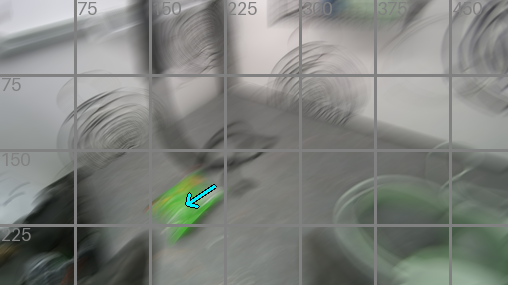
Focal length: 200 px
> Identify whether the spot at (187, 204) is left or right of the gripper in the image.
left
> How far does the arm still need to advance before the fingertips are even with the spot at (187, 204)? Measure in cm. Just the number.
25.7
